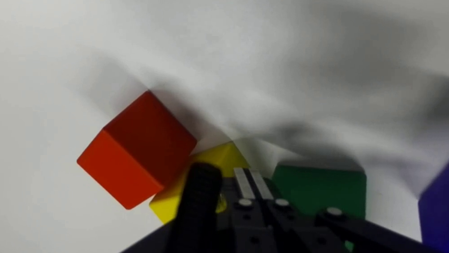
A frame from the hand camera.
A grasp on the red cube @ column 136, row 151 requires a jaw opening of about 6.8 centimeters.
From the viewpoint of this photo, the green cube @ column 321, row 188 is 17.4 centimeters away.
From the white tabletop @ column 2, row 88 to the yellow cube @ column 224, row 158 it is 22.7 centimeters.
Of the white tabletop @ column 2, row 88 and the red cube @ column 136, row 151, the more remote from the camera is the white tabletop.
